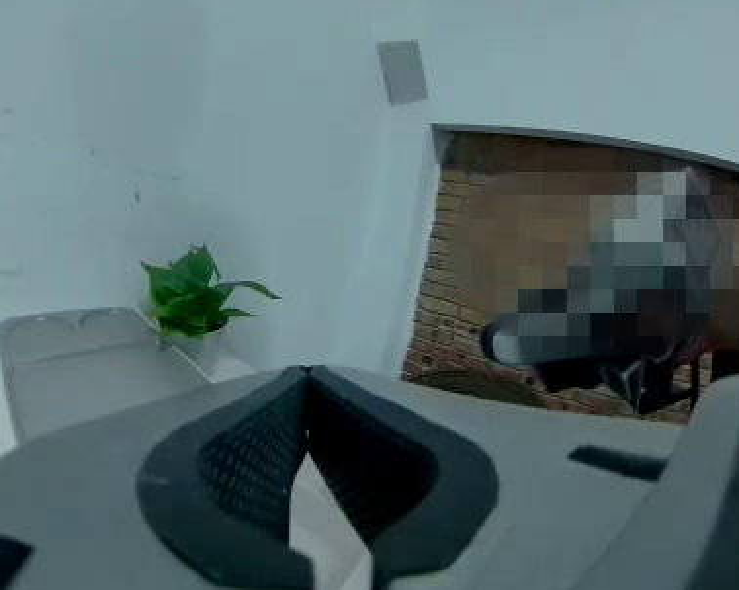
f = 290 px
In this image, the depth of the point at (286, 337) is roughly 82.4 cm.
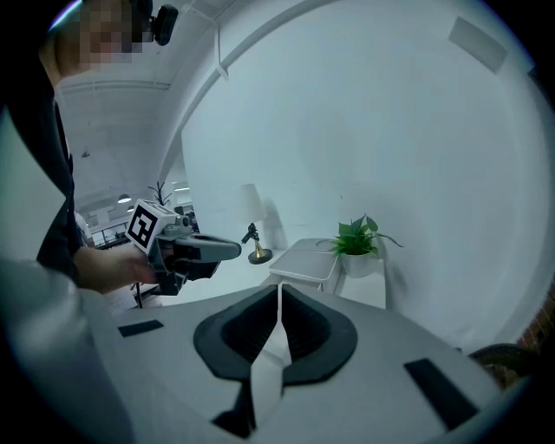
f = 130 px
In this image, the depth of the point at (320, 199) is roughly 53.7 cm.
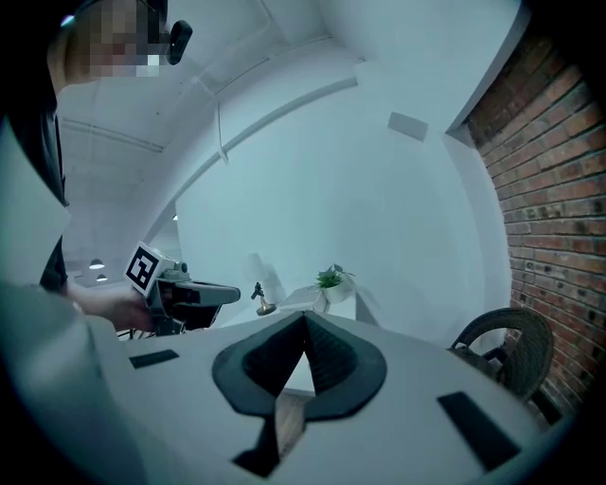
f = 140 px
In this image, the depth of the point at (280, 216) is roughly 94.6 cm.
